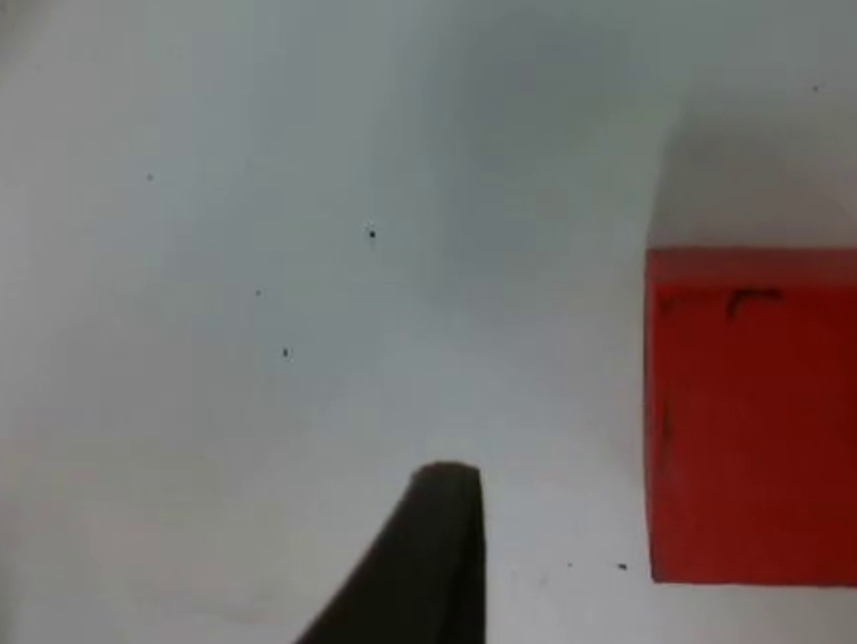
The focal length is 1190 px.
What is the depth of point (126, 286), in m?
0.243
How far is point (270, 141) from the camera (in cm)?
23.9
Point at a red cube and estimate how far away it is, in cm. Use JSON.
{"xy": [812, 372], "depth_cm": 18.7}
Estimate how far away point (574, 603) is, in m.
0.242
